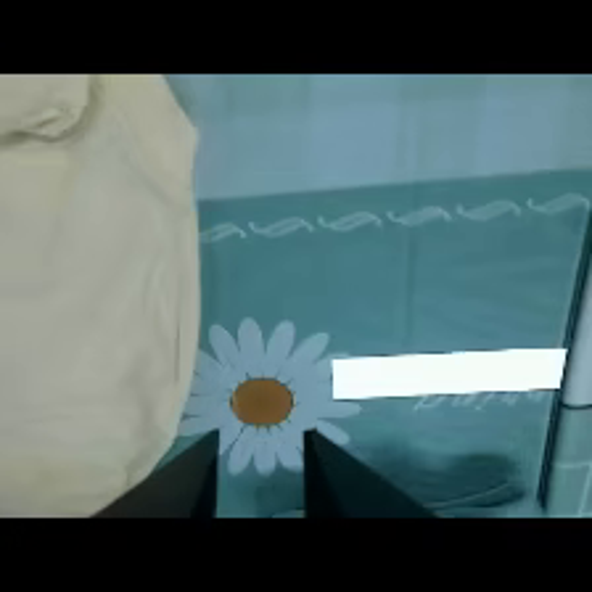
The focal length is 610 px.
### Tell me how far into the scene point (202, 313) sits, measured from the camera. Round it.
36 centimetres

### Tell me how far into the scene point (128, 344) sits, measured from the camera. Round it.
37 centimetres

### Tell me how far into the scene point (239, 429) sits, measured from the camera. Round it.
41 centimetres

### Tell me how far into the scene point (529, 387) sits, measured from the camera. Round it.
40 centimetres

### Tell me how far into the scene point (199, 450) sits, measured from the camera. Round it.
17 centimetres

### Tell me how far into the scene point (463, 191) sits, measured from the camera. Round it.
33 centimetres

